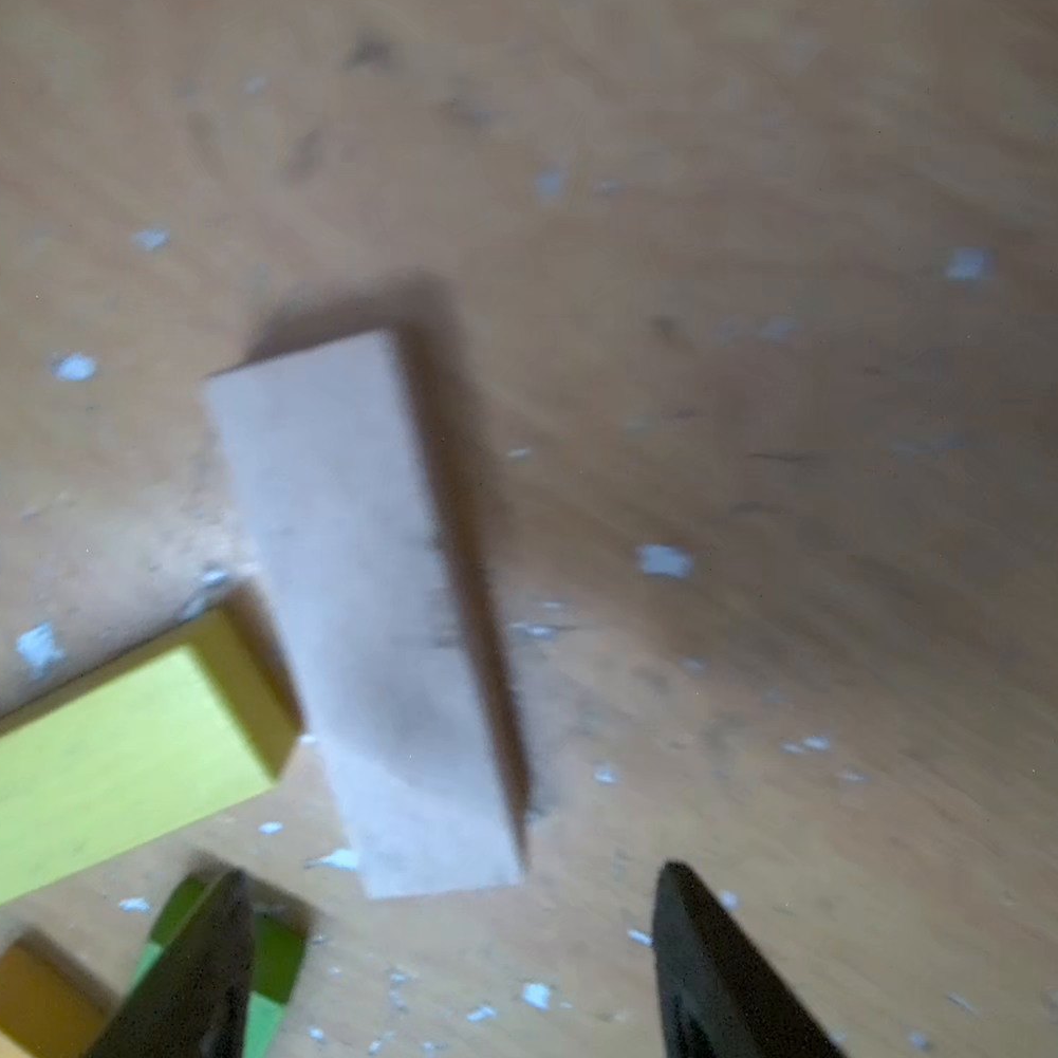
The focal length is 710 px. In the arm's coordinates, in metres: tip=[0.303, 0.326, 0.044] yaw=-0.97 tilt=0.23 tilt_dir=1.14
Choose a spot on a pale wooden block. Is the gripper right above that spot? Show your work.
Pale wooden block: pixel (366, 620)
Going straight down, the gripper lands at: (448, 800)
Offset right in the picture ≈ -0.013 m
Offset up in the picture ≈ 0.028 m
Picture right, in the arm's axes = (cos(yaw), sin(yaw)) = (cos(-0.97), sin(-0.97)) = (0.565, -0.825)
Picture up, in the arm's axes = (-sin(yaw), cos(yaw)) = (0.825, 0.565)
Move = offset right · picture right + offset up · picture up = -0.013 · (0.565, -0.825) + 0.028 · (0.825, 0.565) = (0.016, 0.027) m
Goal = tip + move = (0.303, 0.326) + (0.016, 0.027) = (0.319, 0.353) m
Distance to move = √(0.016² + 0.027²) = 0.031 m
Lined up (within 0.02 m)? 0.031 ≥ 0.02, so no
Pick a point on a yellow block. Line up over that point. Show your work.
Yellow block: pixel (67, 774)
Going straight down, the gripper lands at: (448, 800)
Offset right in the picture ≈ -0.067 m
Offset up in the picture ≈ -0.002 m
Picture right, in the arm's axes = (cos(yaw), sin(yaw)) = (cos(-0.97), sin(-0.97)) = (0.565, -0.825)
Picture up, in the arm's axes = (-sin(yaw), cos(yaw)) = (0.825, 0.565)
Move = offset right · picture right + offset up · picture up = -0.067 · (0.565, -0.825) + (-0.002) · (0.825, 0.565) = (-0.040, 0.054) m
Goal = tip + move = (0.303, 0.326) + (-0.040, 0.054) = (0.263, 0.380) m
Distance to move = √((-0.040)² + 0.054²) = 0.067 m
Lined up before the move (within 0.02 m)? 0.067 ≥ 0.02, so no
